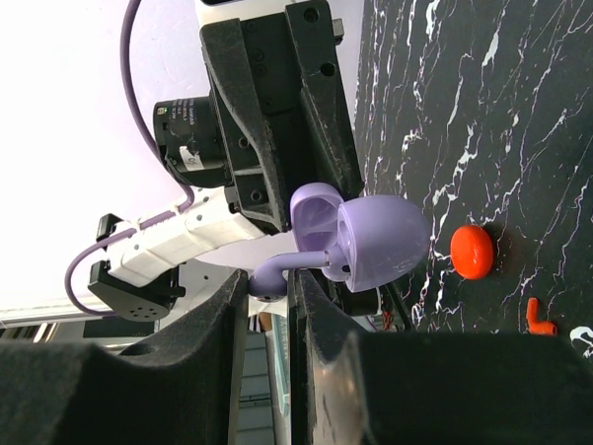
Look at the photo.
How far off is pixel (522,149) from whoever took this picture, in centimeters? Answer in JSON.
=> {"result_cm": 29.7}
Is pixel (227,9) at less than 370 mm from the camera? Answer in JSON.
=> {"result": true}
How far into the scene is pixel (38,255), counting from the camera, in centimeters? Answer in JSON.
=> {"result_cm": 85.5}
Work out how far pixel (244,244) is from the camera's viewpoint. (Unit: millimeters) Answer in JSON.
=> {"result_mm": 893}
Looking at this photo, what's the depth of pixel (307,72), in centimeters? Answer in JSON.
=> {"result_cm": 19.1}
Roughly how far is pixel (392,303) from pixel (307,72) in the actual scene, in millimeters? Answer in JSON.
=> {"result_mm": 470}
